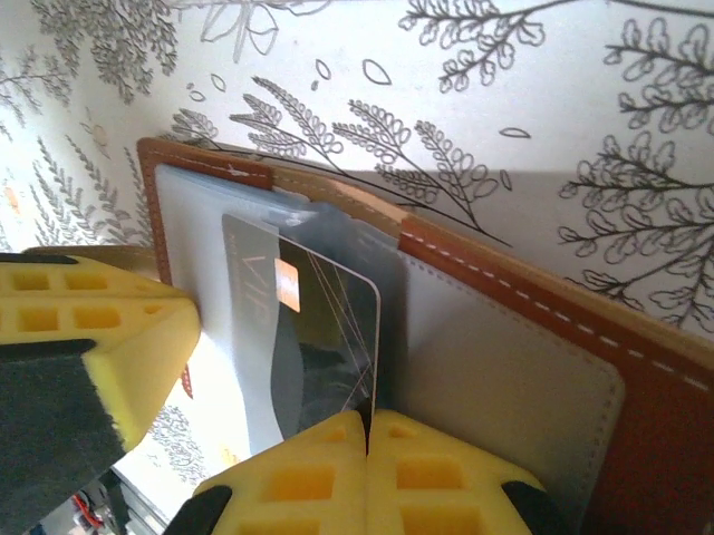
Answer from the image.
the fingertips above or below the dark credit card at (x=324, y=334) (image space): Below
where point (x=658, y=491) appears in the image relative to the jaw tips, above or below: Below
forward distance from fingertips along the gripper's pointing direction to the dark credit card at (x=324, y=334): 1.4 cm
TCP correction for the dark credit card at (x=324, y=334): Left by 0.9 cm, up by 1.5 cm
